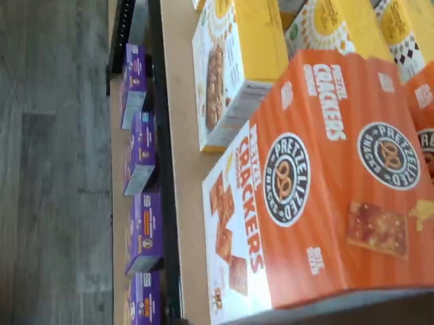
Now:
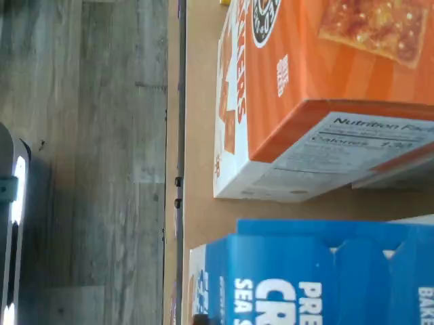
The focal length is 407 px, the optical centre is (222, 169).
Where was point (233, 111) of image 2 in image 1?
[243, 259]
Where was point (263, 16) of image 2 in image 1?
[282, 204]
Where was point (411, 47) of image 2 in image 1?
[402, 245]
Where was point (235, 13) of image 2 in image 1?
[235, 179]
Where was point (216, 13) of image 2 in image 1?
[198, 160]
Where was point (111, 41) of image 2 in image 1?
[53, 151]
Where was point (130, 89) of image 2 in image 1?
[72, 196]
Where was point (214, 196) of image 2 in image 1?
[213, 324]
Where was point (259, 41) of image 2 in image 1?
[278, 221]
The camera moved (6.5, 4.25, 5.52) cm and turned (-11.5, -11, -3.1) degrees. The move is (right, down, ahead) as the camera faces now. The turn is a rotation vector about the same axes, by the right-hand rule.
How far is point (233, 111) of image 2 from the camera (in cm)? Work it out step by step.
Same point in image 1: (243, 259)
Lens distortion: small
With the camera's turn undone = (243, 259) rotated by (11.5, 11, 3.1) degrees = (319, 180)
Shift in x = 319 − 233 = 86 px
Pixels from centre = 319 − 222 = 97 px
Depth = (focal length × move right − pixels from centre × move ahead) ÷ shift = (407 × 6.5 − 97 × 5.52) ÷ 86 = (2645.5 − 535.44) ÷ 86 = 2110.06 ÷ 86 = 24.5 cm
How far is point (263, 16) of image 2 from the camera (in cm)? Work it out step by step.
Same point in image 1: (282, 204)
Lens distortion: small
With the camera's turn undone = (282, 204) rotated by (11.5, 11, 3.1) degrees = (366, 127)
Shift in y = 127 − 16 = 111 px
Pixels from centre = 127 − 169 = -42 px
Depth = (focal length × move down − pixels from centre × move ahead) ÷ shift = (407 × 4.25 − (-42) × 5.52) ÷ 111 = (1729.75 − (-231.84)) ÷ 111 = 1961.59 ÷ 111 = 17.7 cm
